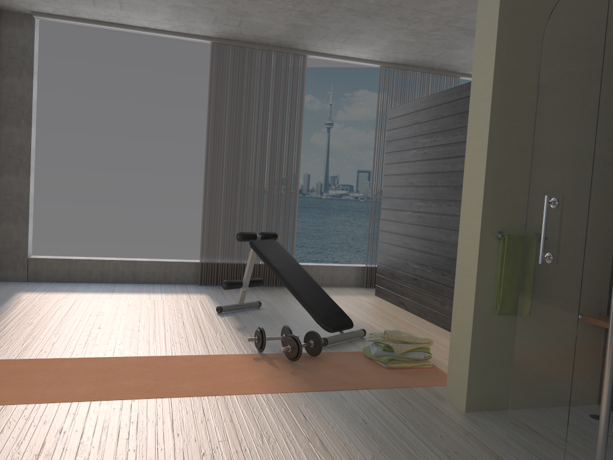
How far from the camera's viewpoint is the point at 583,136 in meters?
2.16

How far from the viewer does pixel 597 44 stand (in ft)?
6.95

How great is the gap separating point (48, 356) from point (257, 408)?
1484 millimetres

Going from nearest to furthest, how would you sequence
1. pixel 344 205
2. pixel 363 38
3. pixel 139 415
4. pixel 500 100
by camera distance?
1. pixel 139 415
2. pixel 500 100
3. pixel 363 38
4. pixel 344 205

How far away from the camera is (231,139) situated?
6.03 metres

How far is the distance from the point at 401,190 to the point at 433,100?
3.30 feet

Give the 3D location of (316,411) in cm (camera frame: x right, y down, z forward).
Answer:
(5, 93, 272)

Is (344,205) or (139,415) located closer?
(139,415)

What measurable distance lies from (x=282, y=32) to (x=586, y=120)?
393 centimetres

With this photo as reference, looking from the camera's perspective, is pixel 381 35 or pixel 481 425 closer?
pixel 481 425

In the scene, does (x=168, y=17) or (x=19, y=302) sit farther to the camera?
(x=168, y=17)

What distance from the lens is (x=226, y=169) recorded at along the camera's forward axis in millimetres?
6031

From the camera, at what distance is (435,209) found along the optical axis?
4.93 meters

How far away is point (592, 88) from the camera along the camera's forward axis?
2.13 metres

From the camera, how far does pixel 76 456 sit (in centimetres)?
213

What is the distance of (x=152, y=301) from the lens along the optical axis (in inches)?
200

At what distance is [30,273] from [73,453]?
402 cm

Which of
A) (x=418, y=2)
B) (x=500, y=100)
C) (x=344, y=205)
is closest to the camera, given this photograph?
(x=500, y=100)

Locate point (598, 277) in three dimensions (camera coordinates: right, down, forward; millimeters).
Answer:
(1134, 185, 2063)

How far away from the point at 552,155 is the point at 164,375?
2.36 meters

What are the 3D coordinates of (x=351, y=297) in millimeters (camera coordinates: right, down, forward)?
(506, 754, 5947)

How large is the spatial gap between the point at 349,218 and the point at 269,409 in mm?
33167

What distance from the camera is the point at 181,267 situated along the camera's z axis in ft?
19.9
